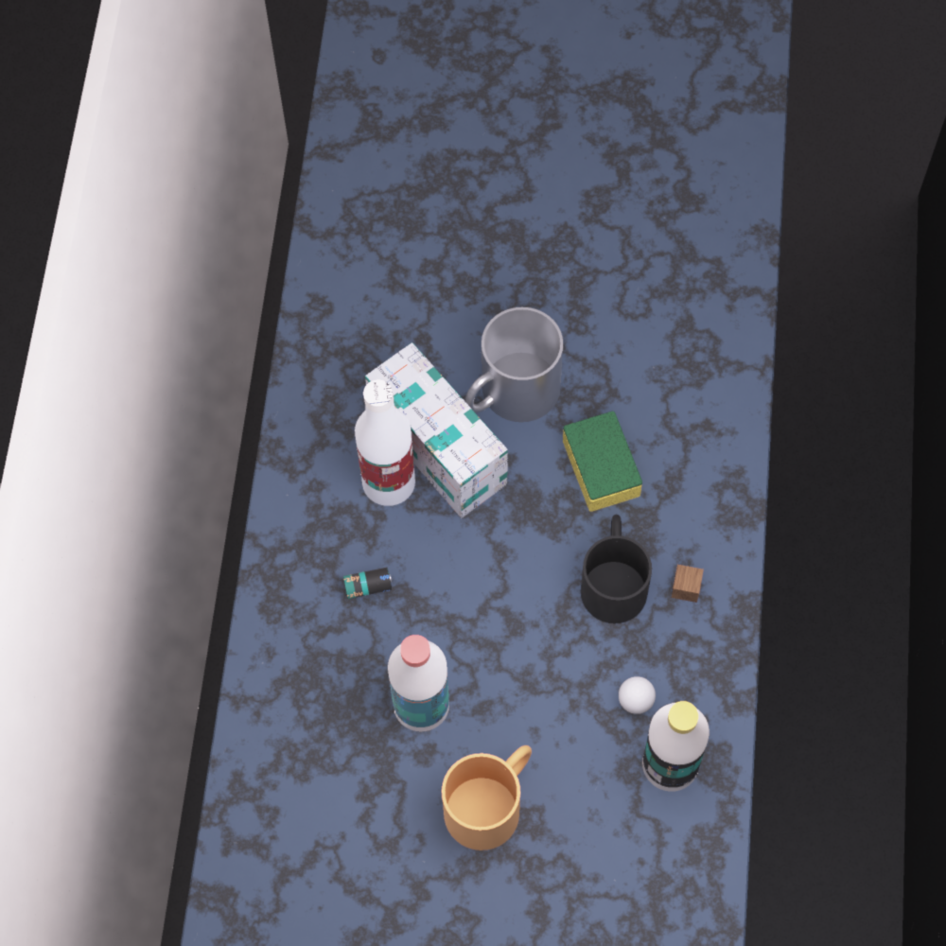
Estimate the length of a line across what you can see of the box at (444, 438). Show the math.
Physical size ~ 19.2 cm
Endpoints: (381, 364), (493, 494)
Size in the image = sqrt((493 - 381)**2 + (494 - 364)**2) = 172 px
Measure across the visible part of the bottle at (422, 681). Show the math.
Physical size ~ 5.7 cm
Endpoints: (391, 686), (446, 679)
Size in the image = sqrt((446 - 391)**2 + (686 - 679)**2) = 55 px
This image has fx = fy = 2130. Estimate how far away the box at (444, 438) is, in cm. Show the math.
Depth = focal length * physical size / size in the image = 2130 * 19.2 / 172 = 237.8 cm
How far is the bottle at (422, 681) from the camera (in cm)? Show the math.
Depth = focal length * physical size / size in the image = 2130 * 5.7 / 55 = 220.7 cm
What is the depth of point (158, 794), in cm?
283.6
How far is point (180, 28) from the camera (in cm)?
253.9
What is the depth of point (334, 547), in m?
2.39
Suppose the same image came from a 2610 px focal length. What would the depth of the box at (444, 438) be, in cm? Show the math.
Depth = focal length * physical size / size in the image = 2610 * 19.2 / 172 = 291.3 cm
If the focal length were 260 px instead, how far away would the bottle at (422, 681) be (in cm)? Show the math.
Depth = focal length * physical size / size in the image = 260 * 5.7 / 55 = 26.9 cm
